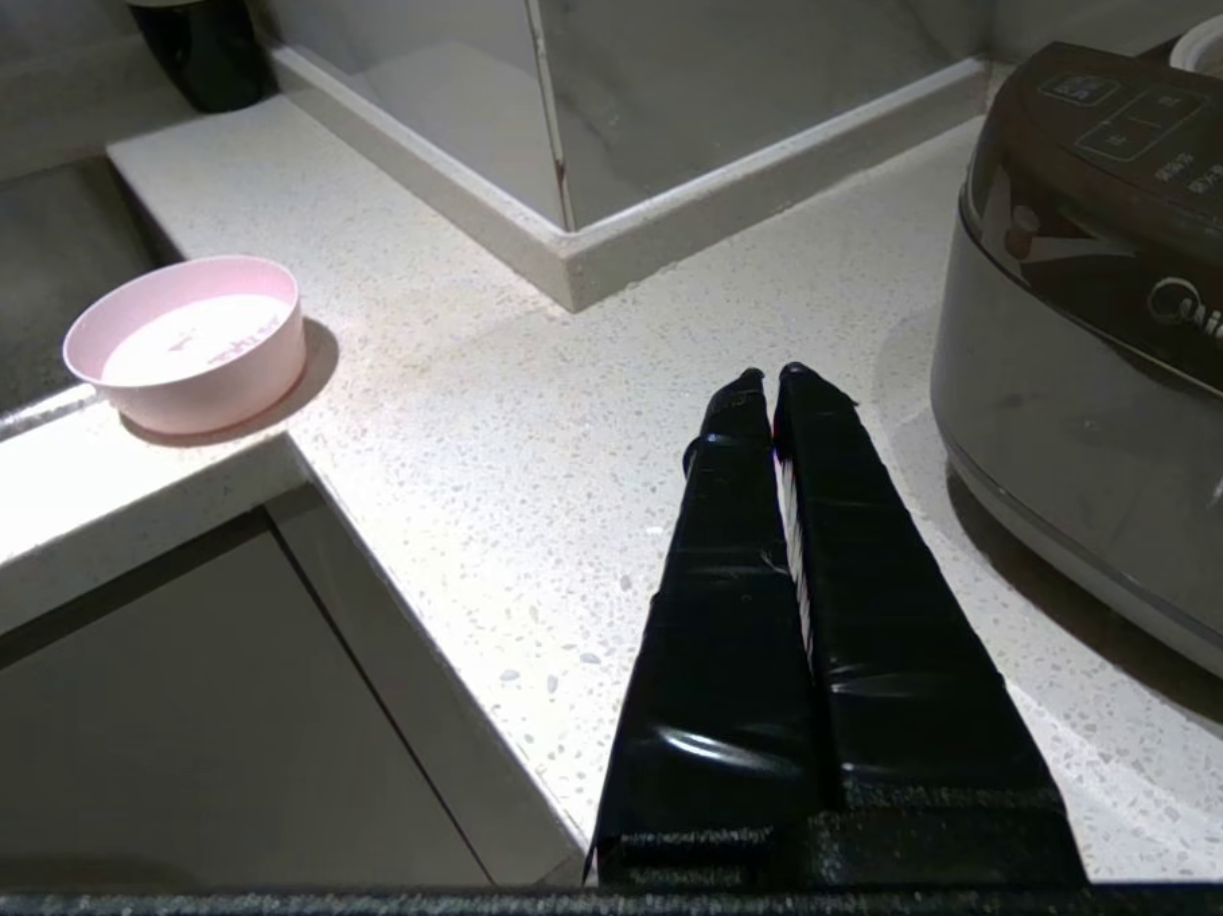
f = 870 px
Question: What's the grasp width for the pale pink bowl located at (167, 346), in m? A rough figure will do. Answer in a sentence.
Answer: Edge to edge, the pale pink bowl located at (167, 346) spans 0.12 m.

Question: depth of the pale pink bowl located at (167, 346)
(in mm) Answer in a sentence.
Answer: Relative to the camera, the pale pink bowl located at (167, 346) sits at a depth of 484 mm.

